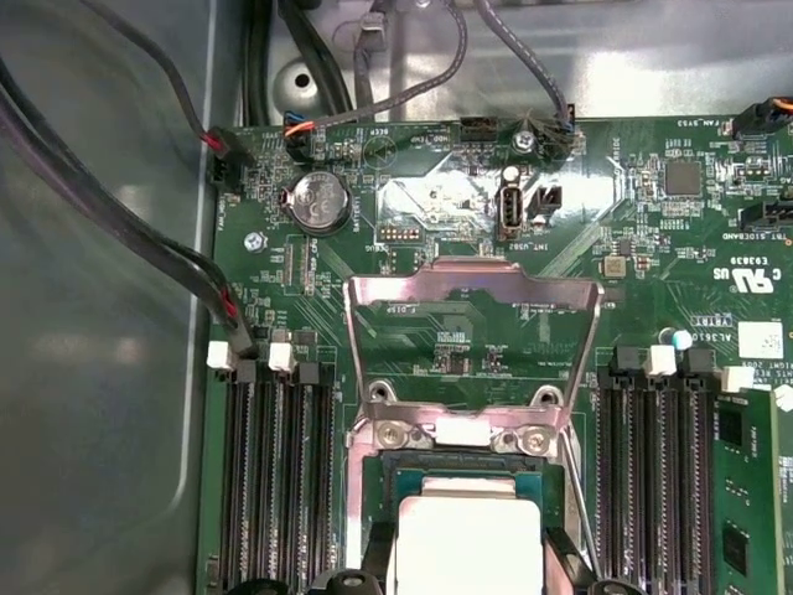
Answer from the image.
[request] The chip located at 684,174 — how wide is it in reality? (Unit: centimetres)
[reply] About 1.2 cm
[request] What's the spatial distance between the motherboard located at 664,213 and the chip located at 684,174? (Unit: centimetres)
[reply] About 1.5 cm
